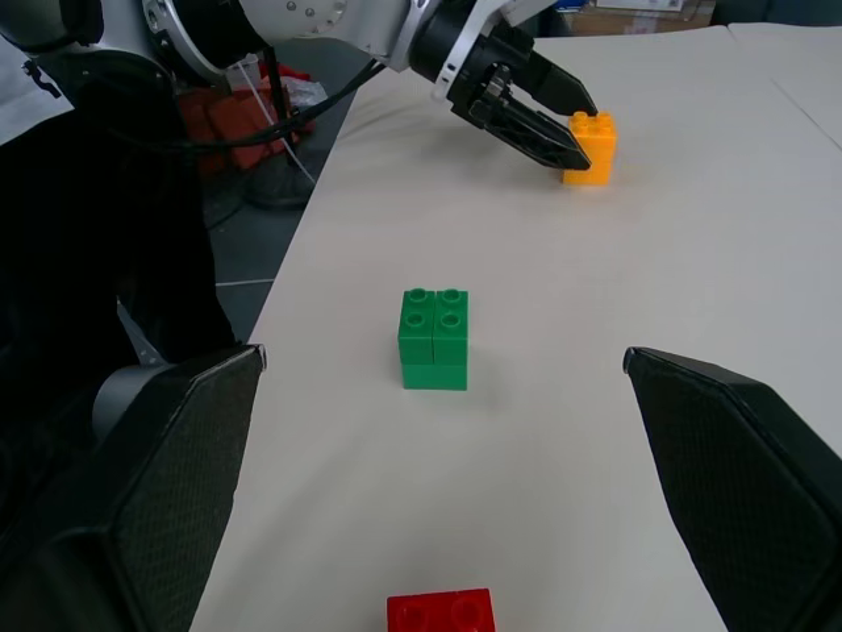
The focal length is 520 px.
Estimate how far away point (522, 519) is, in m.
0.20
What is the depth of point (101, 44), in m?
0.30
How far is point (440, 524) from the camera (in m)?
0.20
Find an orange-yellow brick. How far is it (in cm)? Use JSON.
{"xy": [595, 132], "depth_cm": 33.6}
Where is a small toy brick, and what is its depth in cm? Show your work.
Pixel: (463, 611)
Edge pixels: (387, 610), (491, 610)
Size in the image = 491 - 387 = 104 px
Real size ≈ 2.9 cm
Distance = focal length * real size / size in the image = 520 * 2.9 / 104 = 14.5 cm
